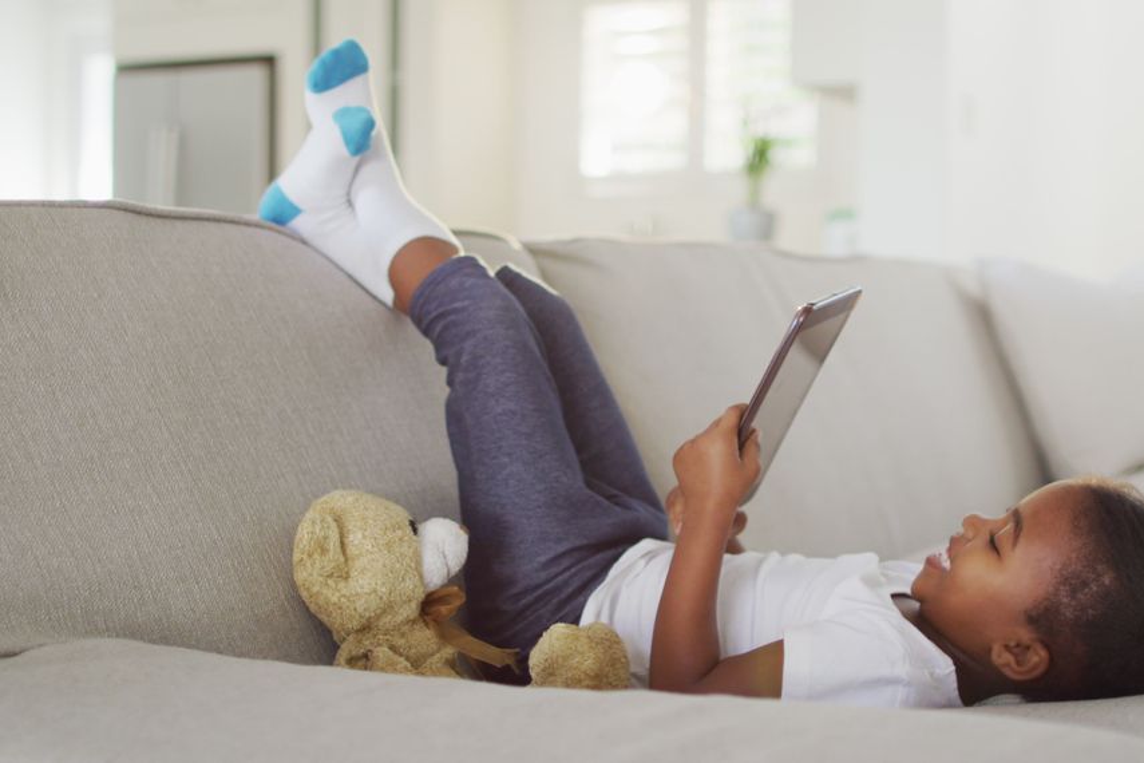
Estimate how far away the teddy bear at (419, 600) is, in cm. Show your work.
Edge pixels: (299, 598), (612, 630)
Physical span ≈ 23.8 cm
Span in the image = sqrt((612 - 299)^2 + (630 - 598)^2) = 315 px
Focal length ≈ 1270 px
Distance = focal length * physical span / span in the image = 1270 * 23.8 / 315 = 96.0 cm
